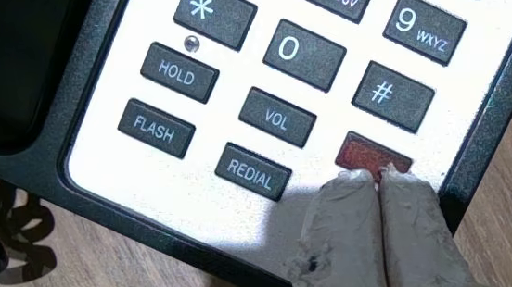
Tip to tip, the keys located at (300, 37) measures about 1.5 centimetres.
The keys located at (300, 37) lies at a distance from the red key located at (372, 153) of about 2.8 centimetres.
